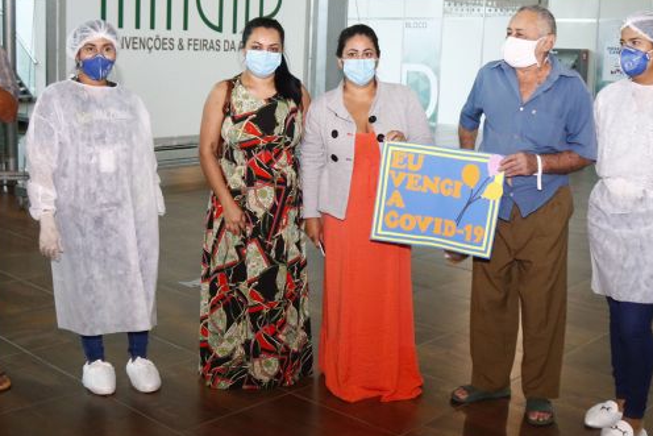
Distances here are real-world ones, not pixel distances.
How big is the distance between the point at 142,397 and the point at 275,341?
589 mm

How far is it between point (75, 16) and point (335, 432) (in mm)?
5584

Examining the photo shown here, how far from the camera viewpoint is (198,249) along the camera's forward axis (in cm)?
643

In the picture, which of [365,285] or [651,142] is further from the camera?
[365,285]

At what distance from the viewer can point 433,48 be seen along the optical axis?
16.6 metres

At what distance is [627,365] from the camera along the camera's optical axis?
10.6ft

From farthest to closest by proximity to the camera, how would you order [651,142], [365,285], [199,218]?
[199,218]
[365,285]
[651,142]

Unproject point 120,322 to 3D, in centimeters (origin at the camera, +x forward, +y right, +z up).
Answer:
(360, -84, -42)

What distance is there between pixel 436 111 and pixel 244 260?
13693 millimetres

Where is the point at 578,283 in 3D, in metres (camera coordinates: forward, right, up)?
(5.84, 1.69, -0.44)

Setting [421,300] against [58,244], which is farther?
[421,300]

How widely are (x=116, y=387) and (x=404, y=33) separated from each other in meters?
13.9

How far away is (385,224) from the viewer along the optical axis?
3.39 metres

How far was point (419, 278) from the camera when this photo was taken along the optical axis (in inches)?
228

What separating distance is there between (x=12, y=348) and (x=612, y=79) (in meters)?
13.2

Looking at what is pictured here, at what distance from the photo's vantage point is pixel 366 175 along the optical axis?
3497 millimetres

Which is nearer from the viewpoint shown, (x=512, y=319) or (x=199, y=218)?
(x=512, y=319)

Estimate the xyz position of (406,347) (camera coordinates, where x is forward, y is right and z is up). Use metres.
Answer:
(3.68, 0.33, -0.54)

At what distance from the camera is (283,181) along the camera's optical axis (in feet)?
11.9

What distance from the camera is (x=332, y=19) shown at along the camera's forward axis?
992 centimetres

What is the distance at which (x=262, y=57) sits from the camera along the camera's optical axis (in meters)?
3.47

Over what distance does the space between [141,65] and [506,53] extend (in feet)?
19.3

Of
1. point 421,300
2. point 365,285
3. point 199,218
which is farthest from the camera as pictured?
point 199,218
